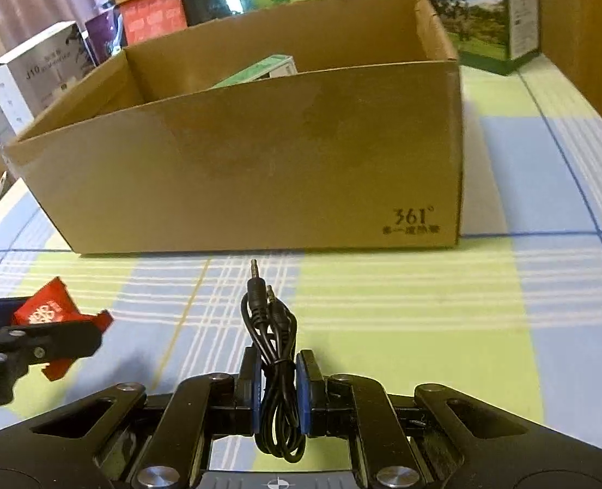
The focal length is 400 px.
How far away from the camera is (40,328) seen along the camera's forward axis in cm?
15.8

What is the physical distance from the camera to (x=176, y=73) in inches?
16.87

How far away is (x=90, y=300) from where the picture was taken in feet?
1.009

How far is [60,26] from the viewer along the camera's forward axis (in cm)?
49.2

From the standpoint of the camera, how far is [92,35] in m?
0.537

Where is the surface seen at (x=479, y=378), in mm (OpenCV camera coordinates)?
(97, 71, 197)

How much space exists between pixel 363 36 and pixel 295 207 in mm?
221

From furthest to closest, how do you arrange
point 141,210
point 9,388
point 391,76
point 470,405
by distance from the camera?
point 141,210 → point 391,76 → point 9,388 → point 470,405

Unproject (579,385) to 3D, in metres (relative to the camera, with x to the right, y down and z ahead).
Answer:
(0.154, 0.075, 0.175)

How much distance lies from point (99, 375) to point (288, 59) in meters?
0.297

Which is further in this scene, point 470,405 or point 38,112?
point 38,112

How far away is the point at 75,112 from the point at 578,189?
0.463 m

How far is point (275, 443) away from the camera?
12.0cm

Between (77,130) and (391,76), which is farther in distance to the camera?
(77,130)

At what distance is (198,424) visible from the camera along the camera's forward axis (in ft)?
0.230

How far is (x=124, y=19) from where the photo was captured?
1.659 ft

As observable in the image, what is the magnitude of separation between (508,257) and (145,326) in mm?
259

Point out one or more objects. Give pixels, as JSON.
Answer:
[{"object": "coiled black audio cable", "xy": [273, 364]}]
